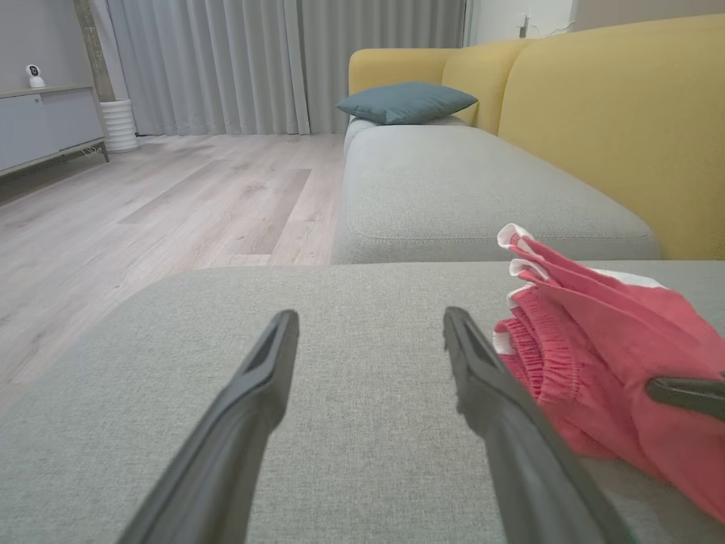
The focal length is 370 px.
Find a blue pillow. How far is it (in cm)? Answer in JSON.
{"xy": [406, 102], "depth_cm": 154.8}
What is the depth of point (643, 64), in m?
0.710
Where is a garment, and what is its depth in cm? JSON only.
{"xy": [610, 340], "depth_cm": 17.6}
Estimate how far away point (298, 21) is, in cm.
306.1
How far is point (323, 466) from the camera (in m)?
0.208
